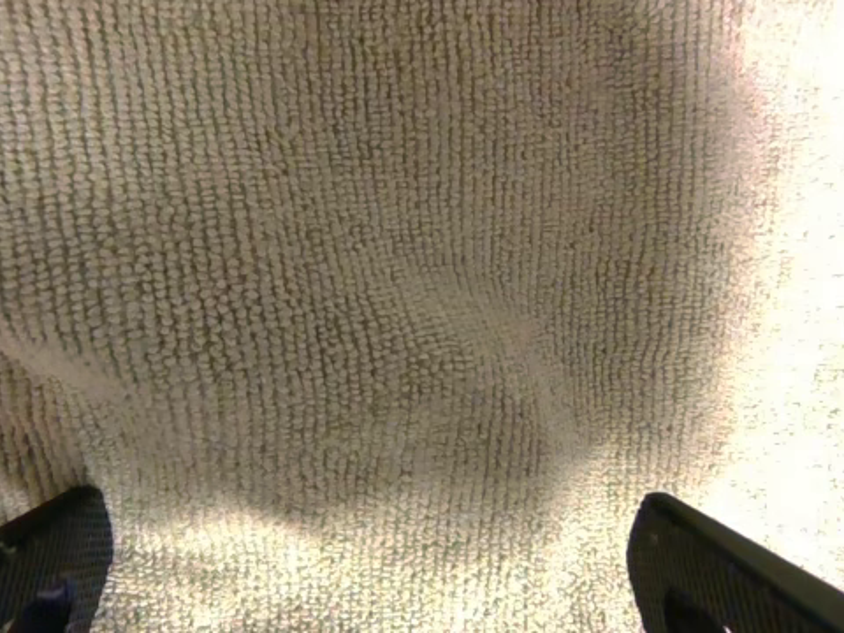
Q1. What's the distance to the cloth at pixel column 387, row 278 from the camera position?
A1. 9.5 centimetres.

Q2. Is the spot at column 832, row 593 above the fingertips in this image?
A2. No.

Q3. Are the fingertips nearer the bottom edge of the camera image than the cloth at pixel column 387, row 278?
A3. Yes.

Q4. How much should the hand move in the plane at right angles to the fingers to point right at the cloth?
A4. Right by 0.5 centimetres, up by 3.6 centimetres.

